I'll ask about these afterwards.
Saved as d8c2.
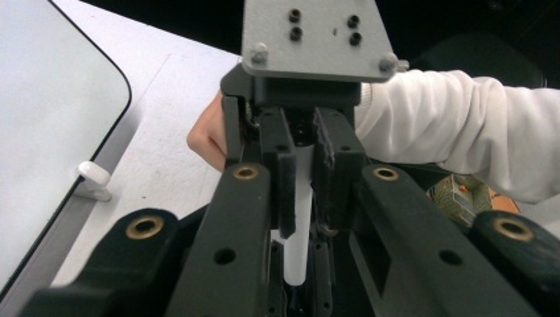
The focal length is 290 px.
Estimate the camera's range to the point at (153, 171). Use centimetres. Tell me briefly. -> That's 26.9 centimetres.
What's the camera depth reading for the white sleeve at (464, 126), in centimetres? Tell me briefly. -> About 32.2 centimetres from the camera.
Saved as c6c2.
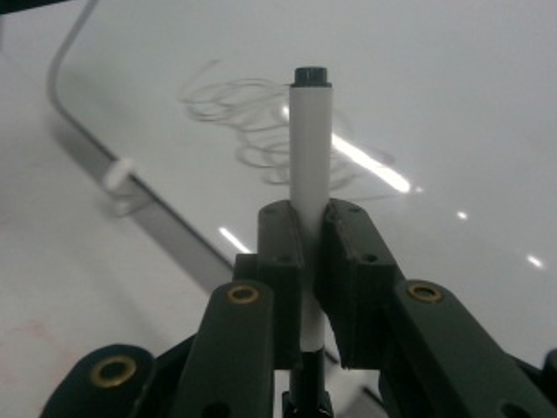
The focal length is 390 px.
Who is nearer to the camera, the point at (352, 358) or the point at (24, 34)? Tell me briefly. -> The point at (352, 358) is nearer.
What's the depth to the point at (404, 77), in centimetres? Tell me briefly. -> Approximately 17.8 centimetres.
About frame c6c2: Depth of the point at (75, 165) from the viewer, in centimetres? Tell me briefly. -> It's roughly 27.5 centimetres from the lens.
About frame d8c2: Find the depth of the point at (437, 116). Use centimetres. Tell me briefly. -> It's roughly 30.1 centimetres from the lens.
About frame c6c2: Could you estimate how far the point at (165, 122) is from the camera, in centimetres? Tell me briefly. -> About 22.8 centimetres.
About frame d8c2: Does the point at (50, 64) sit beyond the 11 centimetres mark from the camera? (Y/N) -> Y.
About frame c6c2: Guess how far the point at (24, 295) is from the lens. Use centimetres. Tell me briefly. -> It's about 20.7 centimetres away.
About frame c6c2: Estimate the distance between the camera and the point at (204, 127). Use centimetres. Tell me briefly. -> It's about 21.7 centimetres away.
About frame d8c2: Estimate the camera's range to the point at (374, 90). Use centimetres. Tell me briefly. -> Roughly 27.1 centimetres.
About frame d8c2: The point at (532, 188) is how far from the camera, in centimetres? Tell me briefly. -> The camera is 33.3 centimetres from the point at (532, 188).
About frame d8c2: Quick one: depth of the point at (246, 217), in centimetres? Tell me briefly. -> Estimated at 6.2 centimetres.
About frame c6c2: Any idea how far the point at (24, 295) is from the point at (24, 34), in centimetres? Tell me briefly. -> Around 30.8 centimetres.
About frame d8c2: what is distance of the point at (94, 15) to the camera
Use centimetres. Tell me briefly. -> 40.2 centimetres or so.
